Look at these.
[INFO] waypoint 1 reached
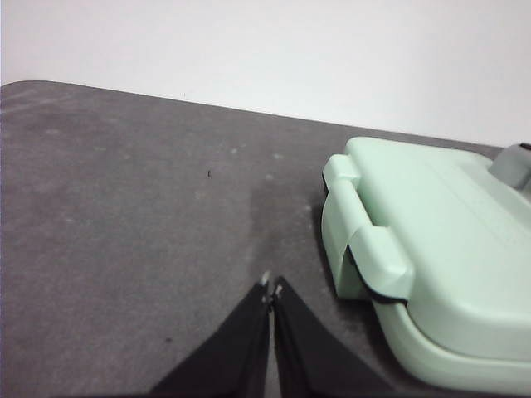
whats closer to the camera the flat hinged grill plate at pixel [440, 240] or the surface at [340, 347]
The surface at [340, 347].
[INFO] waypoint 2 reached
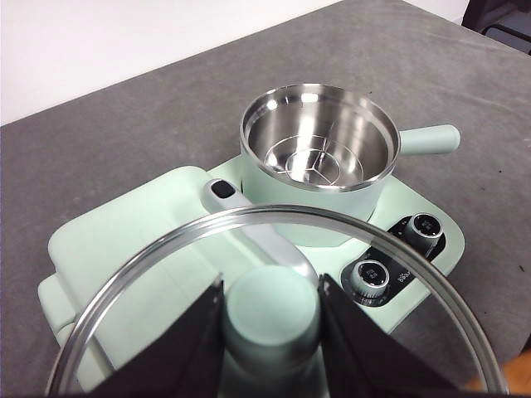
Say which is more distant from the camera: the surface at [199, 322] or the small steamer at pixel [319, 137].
The small steamer at pixel [319, 137].
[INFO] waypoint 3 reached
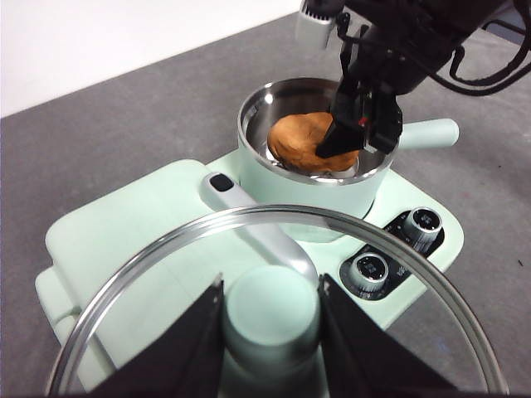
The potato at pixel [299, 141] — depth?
Roughly 0.370 metres.
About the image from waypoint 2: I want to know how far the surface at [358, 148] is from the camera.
Roughly 0.417 metres.
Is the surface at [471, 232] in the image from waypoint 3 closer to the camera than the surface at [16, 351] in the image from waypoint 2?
Nope.
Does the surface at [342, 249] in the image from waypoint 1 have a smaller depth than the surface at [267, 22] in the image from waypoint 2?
Yep.
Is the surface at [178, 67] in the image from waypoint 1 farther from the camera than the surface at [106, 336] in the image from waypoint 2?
Yep.
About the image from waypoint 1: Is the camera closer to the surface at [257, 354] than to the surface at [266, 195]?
Yep.
